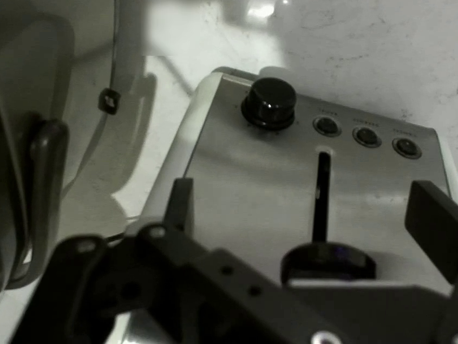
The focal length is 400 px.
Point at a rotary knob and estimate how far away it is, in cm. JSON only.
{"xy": [272, 103], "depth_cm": 20.3}
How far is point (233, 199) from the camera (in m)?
0.18
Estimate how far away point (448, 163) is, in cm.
21.5
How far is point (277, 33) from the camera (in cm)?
24.1
